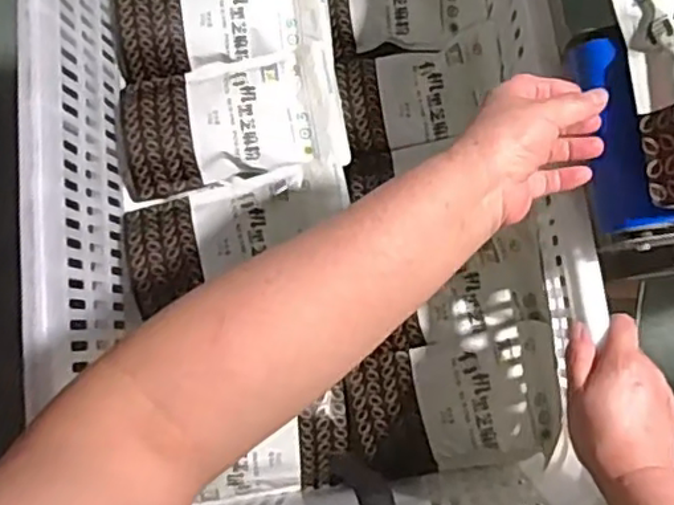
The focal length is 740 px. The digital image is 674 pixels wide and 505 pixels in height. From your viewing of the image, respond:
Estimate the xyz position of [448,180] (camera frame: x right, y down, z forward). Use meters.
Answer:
(0.061, -0.040, 0.400)

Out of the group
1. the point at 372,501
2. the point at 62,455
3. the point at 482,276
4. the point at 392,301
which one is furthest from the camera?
the point at 482,276

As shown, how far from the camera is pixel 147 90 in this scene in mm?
746

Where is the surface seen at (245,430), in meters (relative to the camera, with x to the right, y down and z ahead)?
(-0.044, 0.086, 0.385)

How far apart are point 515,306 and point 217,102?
34.9cm

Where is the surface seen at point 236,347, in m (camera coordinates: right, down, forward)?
(-0.047, 0.044, 0.368)

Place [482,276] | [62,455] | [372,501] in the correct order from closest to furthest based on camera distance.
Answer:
[62,455], [372,501], [482,276]

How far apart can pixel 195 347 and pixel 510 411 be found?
1.328 ft

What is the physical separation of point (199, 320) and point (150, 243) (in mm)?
357

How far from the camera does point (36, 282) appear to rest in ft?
1.875

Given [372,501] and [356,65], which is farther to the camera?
[356,65]

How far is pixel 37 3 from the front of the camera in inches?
23.59

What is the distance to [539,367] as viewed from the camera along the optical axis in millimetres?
682

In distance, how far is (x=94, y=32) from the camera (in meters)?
0.706

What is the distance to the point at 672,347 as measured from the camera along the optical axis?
1.246 m

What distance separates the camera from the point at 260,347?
0.369m

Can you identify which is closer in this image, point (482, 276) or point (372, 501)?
point (372, 501)

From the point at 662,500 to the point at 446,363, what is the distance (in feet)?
0.870

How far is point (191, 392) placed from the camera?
36.4 centimetres

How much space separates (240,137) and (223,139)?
0.017m

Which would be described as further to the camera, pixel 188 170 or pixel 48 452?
pixel 188 170

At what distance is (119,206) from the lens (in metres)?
0.738

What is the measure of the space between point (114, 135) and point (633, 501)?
0.550 meters
